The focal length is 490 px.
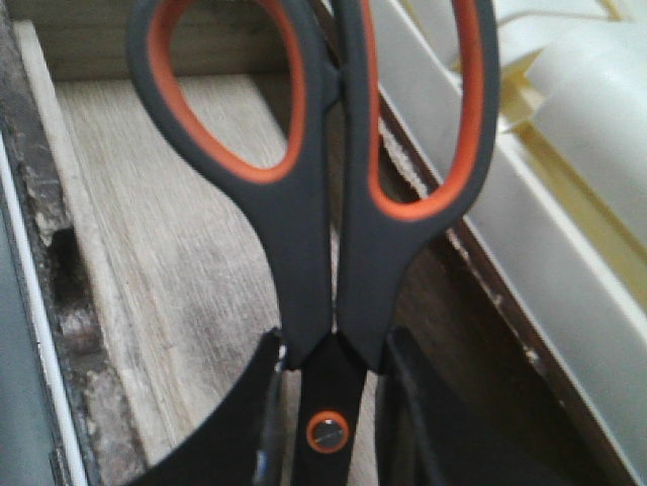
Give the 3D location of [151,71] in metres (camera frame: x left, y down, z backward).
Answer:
(0.036, -0.033, -0.102)

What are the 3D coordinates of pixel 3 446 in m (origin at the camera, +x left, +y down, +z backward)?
(0.090, 0.059, -0.139)

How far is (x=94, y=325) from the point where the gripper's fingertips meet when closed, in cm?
7.0

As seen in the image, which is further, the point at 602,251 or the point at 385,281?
the point at 602,251

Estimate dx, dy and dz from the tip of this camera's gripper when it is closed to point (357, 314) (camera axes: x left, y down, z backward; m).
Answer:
(-0.006, -0.013, 0.004)

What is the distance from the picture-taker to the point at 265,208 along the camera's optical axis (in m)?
0.11

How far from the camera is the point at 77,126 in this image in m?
0.23

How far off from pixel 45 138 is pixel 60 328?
2.26 inches

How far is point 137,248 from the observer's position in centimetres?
21.2

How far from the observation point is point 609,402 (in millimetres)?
138

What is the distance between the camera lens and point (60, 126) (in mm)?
183

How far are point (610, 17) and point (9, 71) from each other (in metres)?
0.20

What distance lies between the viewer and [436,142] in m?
0.17

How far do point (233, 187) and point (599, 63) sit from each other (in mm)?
104

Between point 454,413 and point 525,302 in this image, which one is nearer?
point 454,413

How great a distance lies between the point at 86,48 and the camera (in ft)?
0.77

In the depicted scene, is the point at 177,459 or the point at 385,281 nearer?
the point at 177,459

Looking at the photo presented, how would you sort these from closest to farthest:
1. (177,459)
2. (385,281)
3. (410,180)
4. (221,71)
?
1. (177,459)
2. (385,281)
3. (410,180)
4. (221,71)

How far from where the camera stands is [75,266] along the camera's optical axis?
143 mm

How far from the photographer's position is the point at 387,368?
98mm

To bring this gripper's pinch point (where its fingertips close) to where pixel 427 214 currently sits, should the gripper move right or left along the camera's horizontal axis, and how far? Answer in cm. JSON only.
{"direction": "right", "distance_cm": 2.2}

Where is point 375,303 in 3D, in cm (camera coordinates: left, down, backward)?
(-1.1, 1.6, -11.4)

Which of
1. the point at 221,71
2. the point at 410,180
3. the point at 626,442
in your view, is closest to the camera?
the point at 626,442

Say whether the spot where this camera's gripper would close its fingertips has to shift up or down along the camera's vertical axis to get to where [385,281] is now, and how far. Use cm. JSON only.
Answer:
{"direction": "up", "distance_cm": 2.0}

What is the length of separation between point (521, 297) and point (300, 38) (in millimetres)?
104

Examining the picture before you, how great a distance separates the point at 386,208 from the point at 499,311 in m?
0.07

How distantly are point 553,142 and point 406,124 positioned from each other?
0.180 feet
